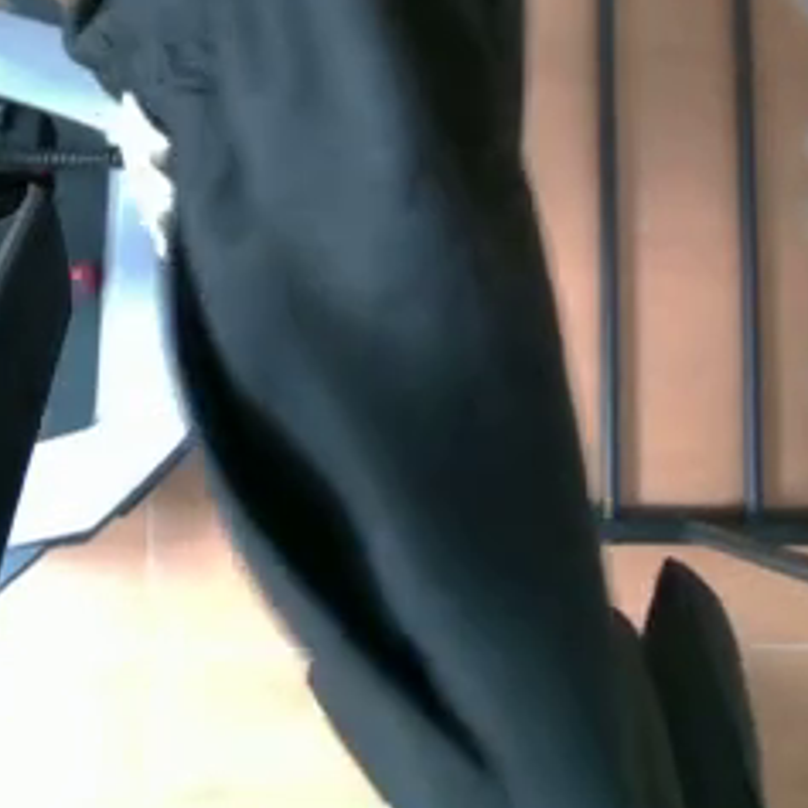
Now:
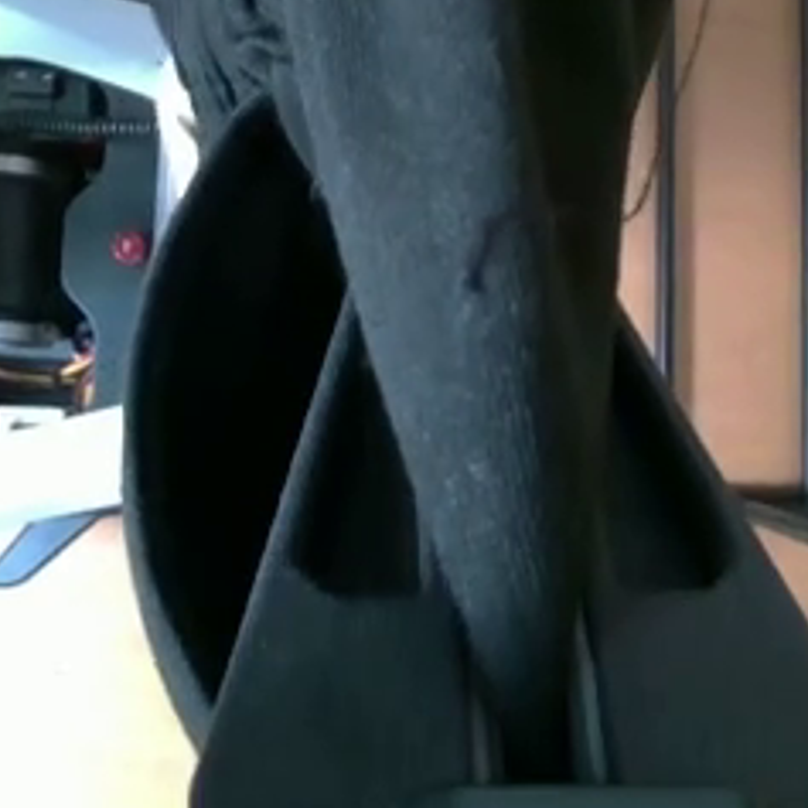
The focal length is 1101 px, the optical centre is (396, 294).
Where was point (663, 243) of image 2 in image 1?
[606, 271]
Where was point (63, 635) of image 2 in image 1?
[12, 669]
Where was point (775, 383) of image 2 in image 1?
[717, 405]
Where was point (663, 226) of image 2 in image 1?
[606, 254]
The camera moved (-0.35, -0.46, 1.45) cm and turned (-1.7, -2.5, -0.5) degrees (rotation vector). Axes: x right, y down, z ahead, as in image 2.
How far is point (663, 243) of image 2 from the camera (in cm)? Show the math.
Same point in image 1: (606, 271)
Lens distortion: small
Without the rotation = (606, 271) rotated by (1.7, 2.5, 0.5) degrees = (657, 240)
Parallax in x = 657 − 663 = -6 px, too small to triangulate
Depth ≈ 117.1 cm
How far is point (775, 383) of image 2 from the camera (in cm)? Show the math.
Same point in image 1: (717, 405)
Lens distortion: small
Without the rotation = (717, 405) rotated by (1.7, 2.5, 0.5) degrees = (768, 376)
Parallax in x = 768 − 775 = -7 px, too small to triangulate
Depth ≈ 117.4 cm
